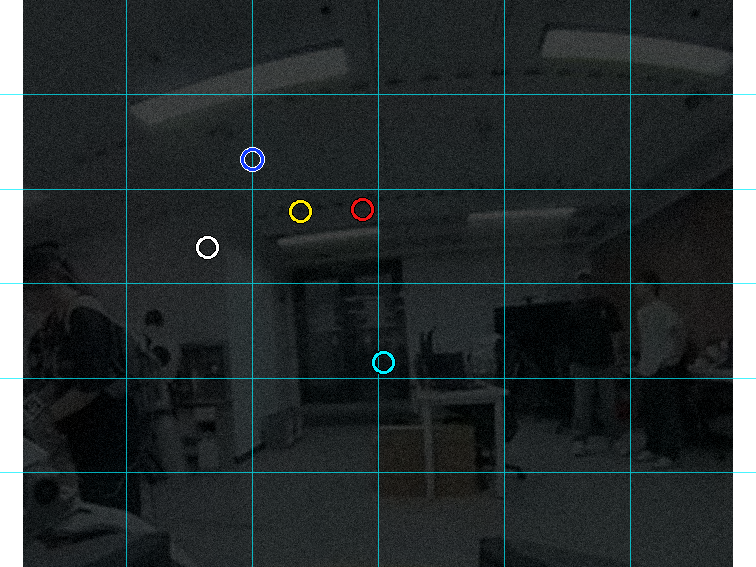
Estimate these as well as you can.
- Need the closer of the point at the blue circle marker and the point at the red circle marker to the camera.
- The point at the blue circle marker.
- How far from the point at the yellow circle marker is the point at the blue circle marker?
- 133 cm.
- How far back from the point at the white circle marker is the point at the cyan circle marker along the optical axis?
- 138 cm.
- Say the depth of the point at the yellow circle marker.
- 497 cm.
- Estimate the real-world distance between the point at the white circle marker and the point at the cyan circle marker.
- 277 cm.
